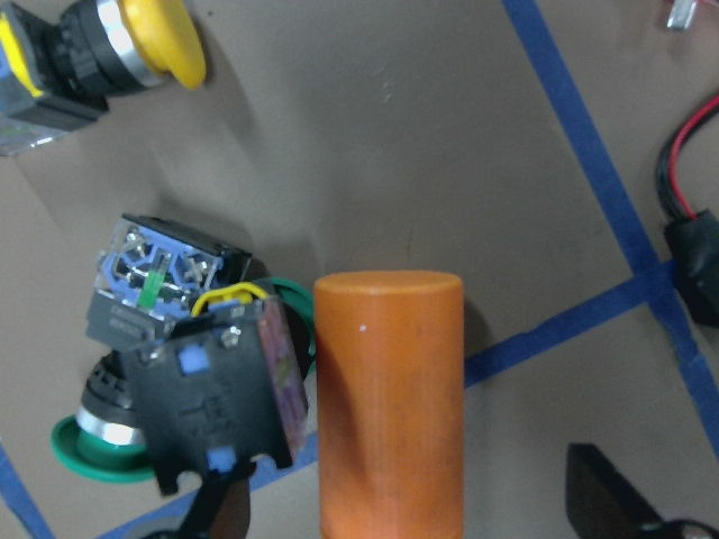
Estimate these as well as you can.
**Question:** Range to point (x=382, y=292) (centimetres)? Round it. Just the number.
**Answer:** 14

**Question:** What depth would a depth sensor at the camera report for point (x=686, y=26) (centimetres)? Round it. Just the number.
**Answer:** 16

**Question:** Where along the depth axis is point (x=328, y=112), counting from the camera (centimetres)? Round it. Just the number.
**Answer:** 17

**Question:** Work out how far point (x=618, y=439) is from point (x=382, y=292). Measure in centimetres. Round it. Just the number.
**Answer:** 11

**Question:** Work out how far point (x=618, y=439) is from the camera's viewpoint. Measure in centimetres. Round it. Just the number.
**Answer:** 19

**Question:** Is point (x=495, y=295) less than 10 centimetres away from where the picture was taken? Reply YES or NO.
**Answer:** NO

**Question:** How far do you reckon point (x=484, y=208) is from point (x=686, y=26) (centimetres)? Round it. Just the number.
**Answer:** 8

**Question:** Tell me the distance between point (x=495, y=295) and point (x=328, y=112). Measure in centimetres. Round it. Just the number.
**Answer:** 8

